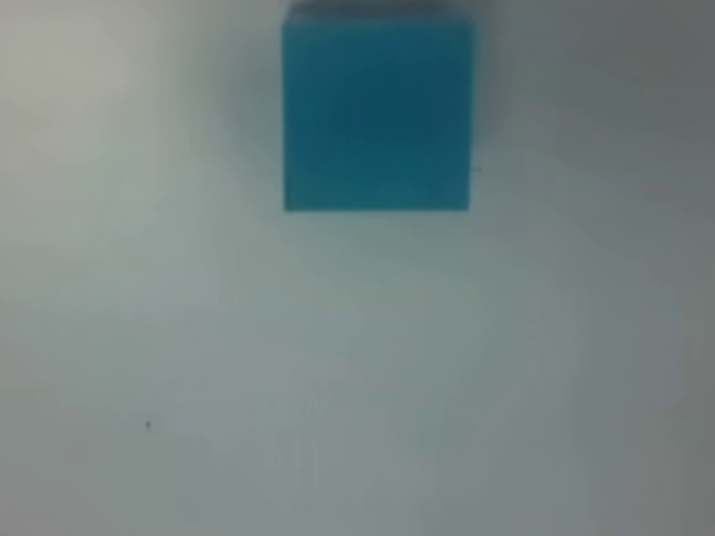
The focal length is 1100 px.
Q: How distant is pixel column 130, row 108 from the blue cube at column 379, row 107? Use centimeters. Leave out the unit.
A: 7.2
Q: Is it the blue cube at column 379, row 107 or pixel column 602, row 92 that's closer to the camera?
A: blue cube at column 379, row 107
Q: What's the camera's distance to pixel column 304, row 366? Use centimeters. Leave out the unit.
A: 29.0
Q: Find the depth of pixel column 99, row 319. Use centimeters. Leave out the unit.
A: 28.5
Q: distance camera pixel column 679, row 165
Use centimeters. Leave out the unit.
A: 27.6
